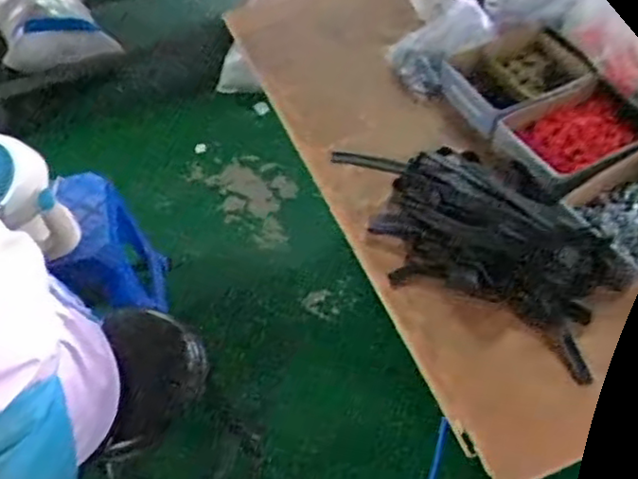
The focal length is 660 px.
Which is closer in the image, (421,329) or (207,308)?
(421,329)

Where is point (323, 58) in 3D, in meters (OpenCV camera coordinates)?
(0.009, -0.375, 1.370)

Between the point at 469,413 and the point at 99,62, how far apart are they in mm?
2203

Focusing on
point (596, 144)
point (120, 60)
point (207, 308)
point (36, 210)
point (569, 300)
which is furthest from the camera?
point (120, 60)

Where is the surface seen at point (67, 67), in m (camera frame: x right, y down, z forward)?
(-0.977, -0.668, 2.579)

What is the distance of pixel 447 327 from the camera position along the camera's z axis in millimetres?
958

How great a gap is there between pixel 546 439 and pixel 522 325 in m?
0.163

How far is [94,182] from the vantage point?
5.344 feet

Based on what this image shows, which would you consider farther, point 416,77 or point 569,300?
point 416,77

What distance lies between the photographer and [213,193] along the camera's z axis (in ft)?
6.776

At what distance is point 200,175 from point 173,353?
1.093 meters

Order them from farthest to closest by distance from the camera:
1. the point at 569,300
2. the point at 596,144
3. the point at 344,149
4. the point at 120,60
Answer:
the point at 120,60, the point at 344,149, the point at 596,144, the point at 569,300

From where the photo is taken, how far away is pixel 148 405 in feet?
4.044

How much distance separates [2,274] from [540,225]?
77.9cm

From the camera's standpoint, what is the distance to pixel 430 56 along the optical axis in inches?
46.42

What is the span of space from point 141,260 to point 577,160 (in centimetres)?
121.6

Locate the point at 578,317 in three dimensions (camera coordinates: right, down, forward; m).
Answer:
(0.361, 0.108, 0.921)

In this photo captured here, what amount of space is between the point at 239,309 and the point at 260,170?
0.538 metres

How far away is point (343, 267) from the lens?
1.868 meters

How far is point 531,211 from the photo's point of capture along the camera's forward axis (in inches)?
37.25

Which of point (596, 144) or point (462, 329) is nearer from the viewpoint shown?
point (462, 329)

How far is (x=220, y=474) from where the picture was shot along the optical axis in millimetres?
1343

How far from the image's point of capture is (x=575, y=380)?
0.860 metres
